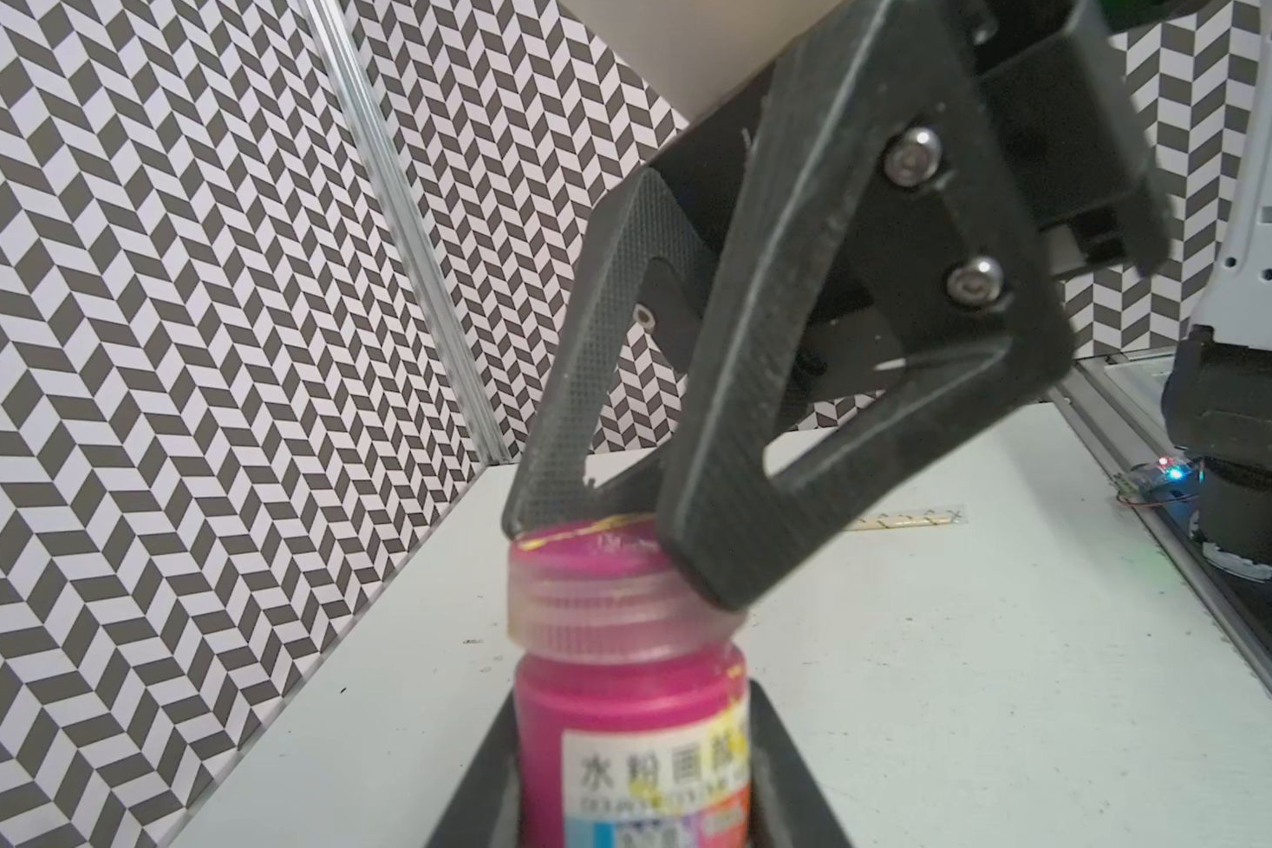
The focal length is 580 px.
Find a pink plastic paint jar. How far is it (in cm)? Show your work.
Location: (634, 668)
Opposite edges: (514, 688), (747, 679)
Size in pixels = sqrt((747 - 514)^2 + (688 - 679)^2) = 233 px
Physical size: about 2.9 cm
Depth = focal length * physical size / size in pixels = 580 * 2.9 / 233 = 7.2 cm
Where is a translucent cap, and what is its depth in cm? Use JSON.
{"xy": [604, 603], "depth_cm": 7.0}
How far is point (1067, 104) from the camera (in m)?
0.091
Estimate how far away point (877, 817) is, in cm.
30.7
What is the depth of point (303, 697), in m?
0.515
